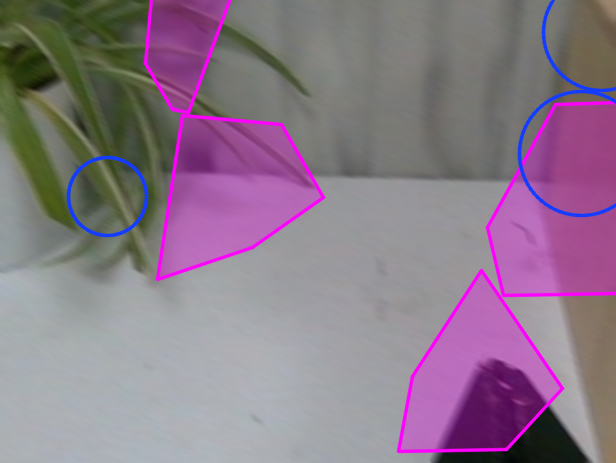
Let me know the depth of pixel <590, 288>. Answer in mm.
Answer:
It's about 441 millimetres away.
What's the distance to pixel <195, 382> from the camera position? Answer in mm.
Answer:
Maybe 483 millimetres.
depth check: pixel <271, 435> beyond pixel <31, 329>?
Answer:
no
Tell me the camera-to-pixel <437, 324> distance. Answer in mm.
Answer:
That's 517 millimetres.
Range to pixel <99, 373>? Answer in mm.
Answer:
494 millimetres.
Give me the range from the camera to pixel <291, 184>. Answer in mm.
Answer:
It's about 691 millimetres away.
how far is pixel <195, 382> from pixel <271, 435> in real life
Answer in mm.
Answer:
That's roughly 67 millimetres.
